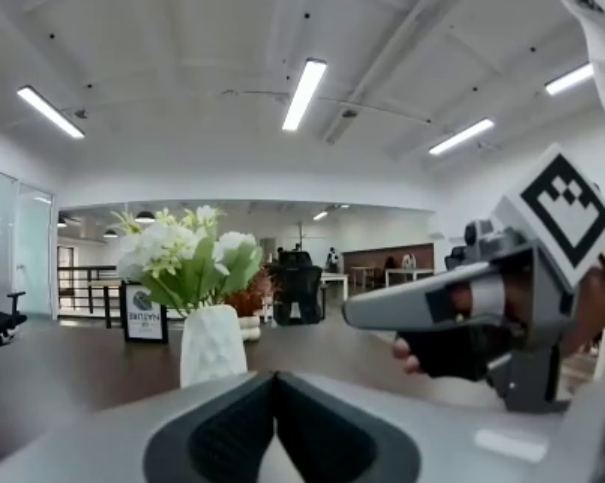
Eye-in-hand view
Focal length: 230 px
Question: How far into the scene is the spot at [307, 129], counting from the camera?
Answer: 4.03 metres

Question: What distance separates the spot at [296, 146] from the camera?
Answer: 4.09 metres

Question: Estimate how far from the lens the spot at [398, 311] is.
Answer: 0.15 metres

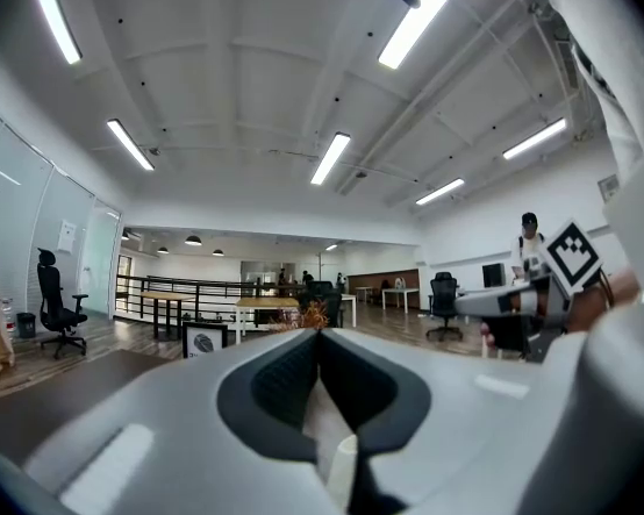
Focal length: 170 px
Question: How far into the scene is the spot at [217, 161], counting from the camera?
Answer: 3.06 metres

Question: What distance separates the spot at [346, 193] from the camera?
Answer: 4.17 metres

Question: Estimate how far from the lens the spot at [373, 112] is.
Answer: 2.13 metres

